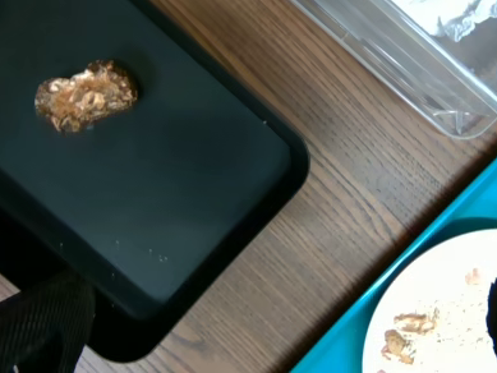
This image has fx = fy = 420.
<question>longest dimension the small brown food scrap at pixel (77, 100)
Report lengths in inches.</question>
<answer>2.5 in</answer>
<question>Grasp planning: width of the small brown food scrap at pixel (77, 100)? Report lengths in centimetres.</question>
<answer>3.1 cm</answer>
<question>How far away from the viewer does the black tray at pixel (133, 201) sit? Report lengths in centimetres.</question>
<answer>29.4 cm</answer>
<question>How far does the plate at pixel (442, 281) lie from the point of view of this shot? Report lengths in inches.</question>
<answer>11.7 in</answer>
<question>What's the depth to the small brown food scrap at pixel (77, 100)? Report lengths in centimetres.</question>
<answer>26.6 cm</answer>
